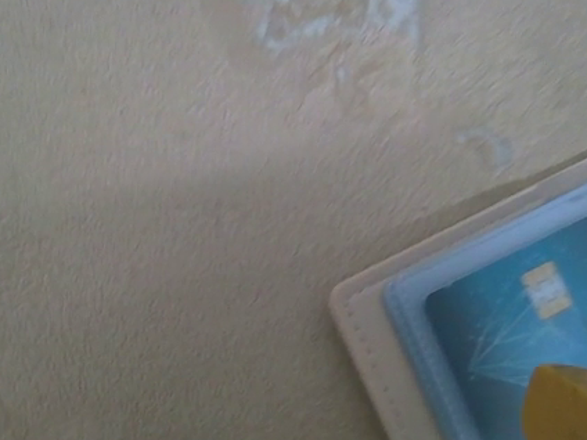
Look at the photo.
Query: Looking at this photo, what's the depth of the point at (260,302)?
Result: 127 mm
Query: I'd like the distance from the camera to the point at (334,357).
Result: 128 mm
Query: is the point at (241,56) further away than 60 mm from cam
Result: yes
